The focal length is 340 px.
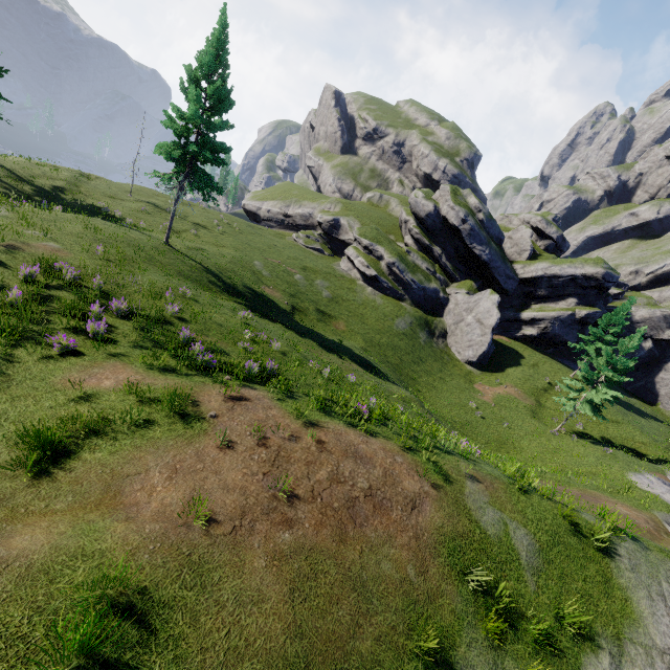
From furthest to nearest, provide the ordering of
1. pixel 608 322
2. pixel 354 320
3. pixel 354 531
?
pixel 608 322
pixel 354 320
pixel 354 531

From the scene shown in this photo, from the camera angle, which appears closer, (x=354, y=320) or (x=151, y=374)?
(x=151, y=374)

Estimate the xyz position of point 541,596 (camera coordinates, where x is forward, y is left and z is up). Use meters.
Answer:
(8.81, -5.44, -6.87)

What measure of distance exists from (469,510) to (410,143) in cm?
7113

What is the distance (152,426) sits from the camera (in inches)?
333

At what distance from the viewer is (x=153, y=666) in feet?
15.1

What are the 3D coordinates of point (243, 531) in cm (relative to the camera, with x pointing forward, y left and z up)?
(683, 187, -400)

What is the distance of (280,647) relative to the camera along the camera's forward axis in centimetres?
548

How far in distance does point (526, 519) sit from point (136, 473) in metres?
11.1

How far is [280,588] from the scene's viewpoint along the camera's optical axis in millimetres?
6227

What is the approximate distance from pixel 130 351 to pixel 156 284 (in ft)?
25.6

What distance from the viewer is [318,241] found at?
49844 millimetres

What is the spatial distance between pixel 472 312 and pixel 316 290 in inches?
775

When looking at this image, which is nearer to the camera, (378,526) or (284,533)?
(284,533)

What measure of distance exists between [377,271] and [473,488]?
110 feet

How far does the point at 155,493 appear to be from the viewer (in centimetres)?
705

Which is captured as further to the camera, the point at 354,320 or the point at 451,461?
the point at 354,320

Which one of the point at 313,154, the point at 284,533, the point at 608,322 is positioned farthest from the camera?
the point at 313,154

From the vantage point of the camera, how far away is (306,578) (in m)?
6.62

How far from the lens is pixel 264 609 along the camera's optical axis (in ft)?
19.1

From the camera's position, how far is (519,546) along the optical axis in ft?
31.6

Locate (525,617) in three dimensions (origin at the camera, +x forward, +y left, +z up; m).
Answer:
(8.27, -4.69, -6.96)

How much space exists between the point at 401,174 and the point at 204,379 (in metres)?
67.7
